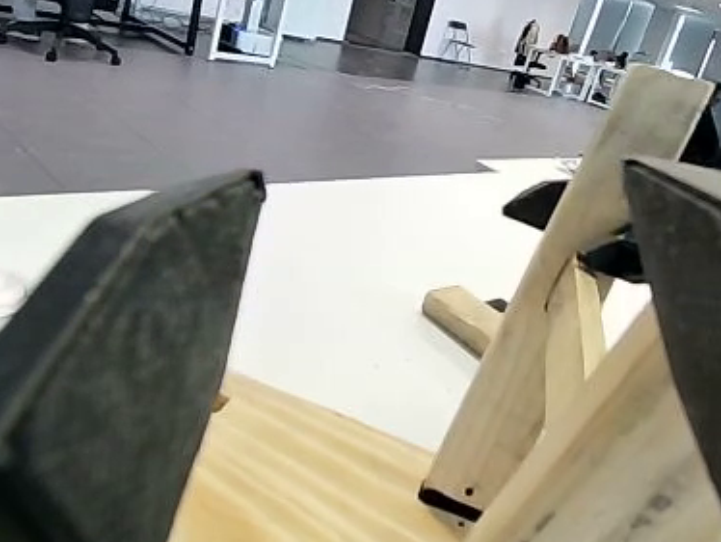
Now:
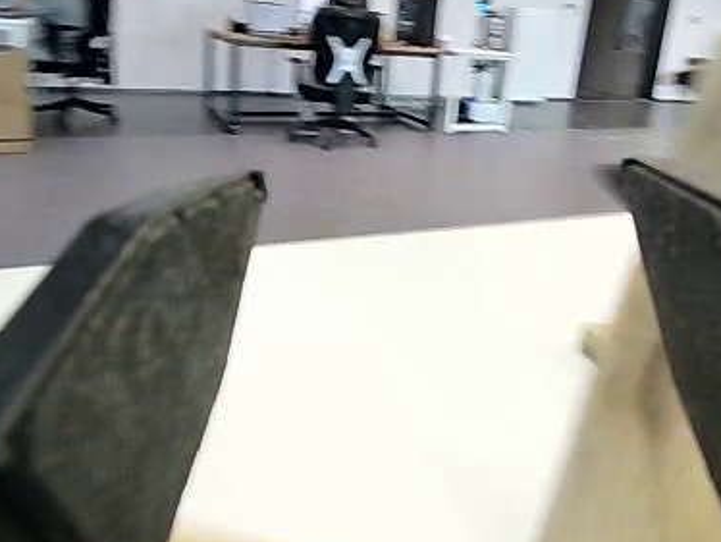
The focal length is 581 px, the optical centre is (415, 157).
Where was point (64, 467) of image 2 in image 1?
on the gripper
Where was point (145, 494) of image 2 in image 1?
on the gripper
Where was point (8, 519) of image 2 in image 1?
on the gripper
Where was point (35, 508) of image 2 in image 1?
on the gripper
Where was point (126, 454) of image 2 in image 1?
on the gripper
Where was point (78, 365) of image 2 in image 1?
on the gripper
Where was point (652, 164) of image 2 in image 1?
on the gripper
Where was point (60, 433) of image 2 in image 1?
on the gripper
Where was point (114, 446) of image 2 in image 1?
on the gripper
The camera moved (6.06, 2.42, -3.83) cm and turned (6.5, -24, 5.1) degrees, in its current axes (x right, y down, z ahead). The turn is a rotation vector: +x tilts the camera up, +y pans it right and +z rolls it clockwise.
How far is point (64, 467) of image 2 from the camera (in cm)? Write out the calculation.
In image 1: it moves with the camera, so can't triangulate
Estimated depth: about 5.0 cm
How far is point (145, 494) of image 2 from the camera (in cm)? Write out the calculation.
In image 1: it moves with the camera, so can't triangulate
Estimated depth: about 6.2 cm
